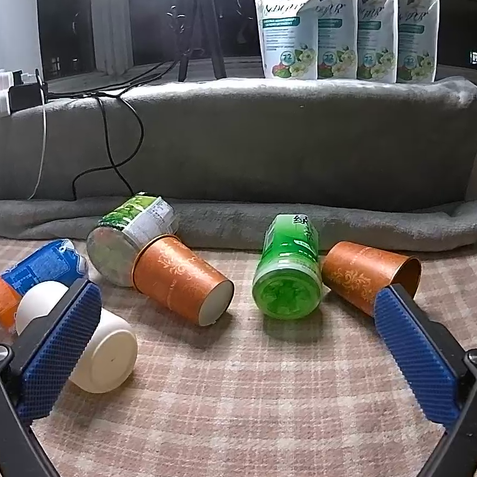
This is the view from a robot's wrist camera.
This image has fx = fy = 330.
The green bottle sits 285mm from the camera.
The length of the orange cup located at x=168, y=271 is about 98mm.
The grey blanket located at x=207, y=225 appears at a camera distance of 416mm.
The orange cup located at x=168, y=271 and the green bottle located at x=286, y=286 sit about 107mm from each other.
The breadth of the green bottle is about 56mm.
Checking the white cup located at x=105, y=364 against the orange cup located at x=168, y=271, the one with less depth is the white cup.
